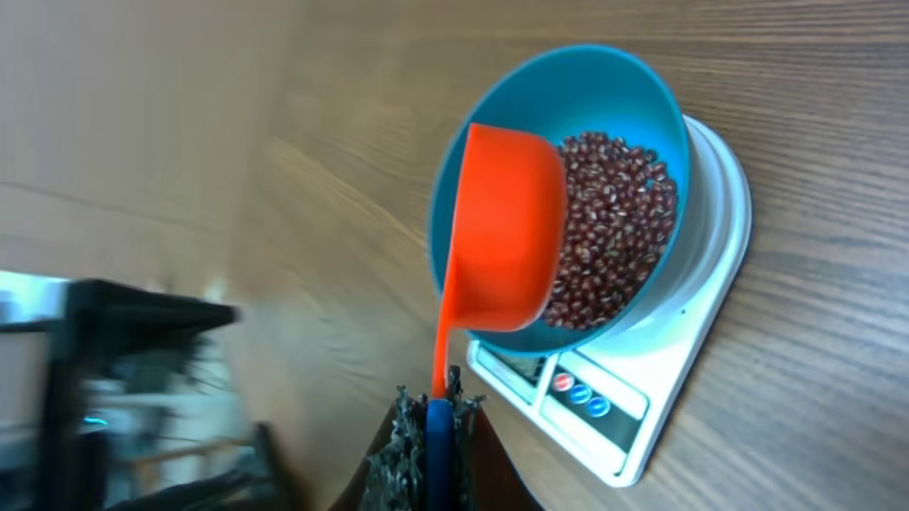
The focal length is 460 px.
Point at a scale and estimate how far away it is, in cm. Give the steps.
Location: (594, 392)
Edge pixels: (539, 426), (751, 205)
Apparent size = √((751 - 539)² + (426 - 205)²) = 306 px
Actual size ≈ 18.9 cm
Distance = focal length × actual size / apparent size = 460 × 18.9 / 306 = 28.4 cm
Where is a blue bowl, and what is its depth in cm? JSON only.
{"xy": [585, 87], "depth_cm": 26.8}
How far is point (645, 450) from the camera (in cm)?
26.0
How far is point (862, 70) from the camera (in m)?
0.235
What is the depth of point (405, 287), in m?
0.486
